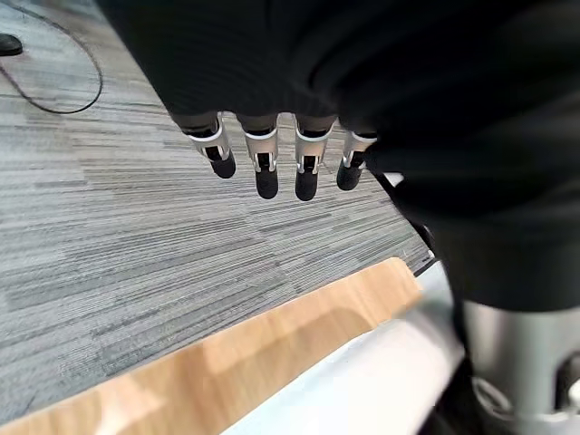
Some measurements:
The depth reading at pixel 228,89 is 67 mm.
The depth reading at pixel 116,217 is 662 mm.
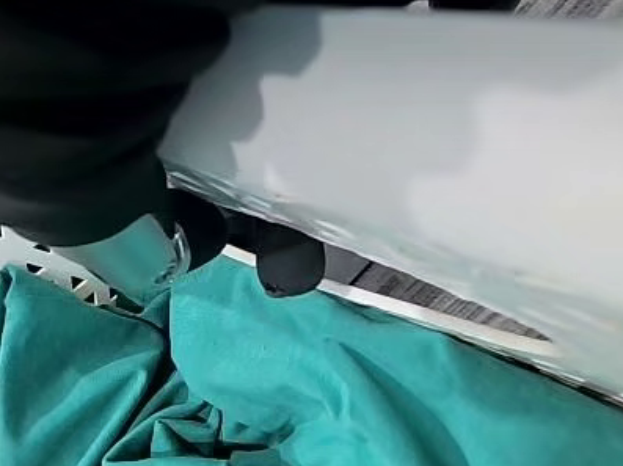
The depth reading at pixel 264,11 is 63 mm.
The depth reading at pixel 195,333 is 166 mm.
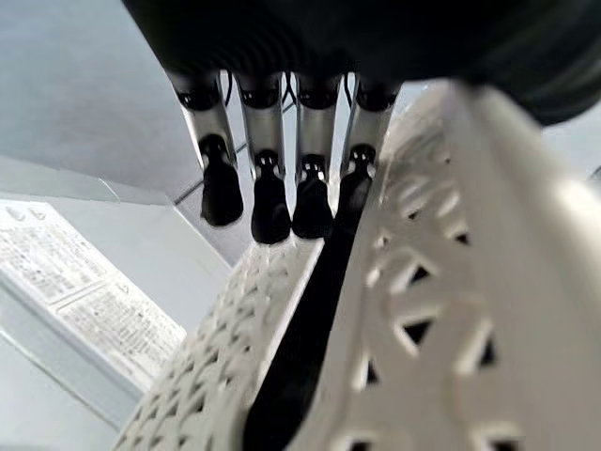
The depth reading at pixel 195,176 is 578 mm.
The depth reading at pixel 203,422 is 96 mm.
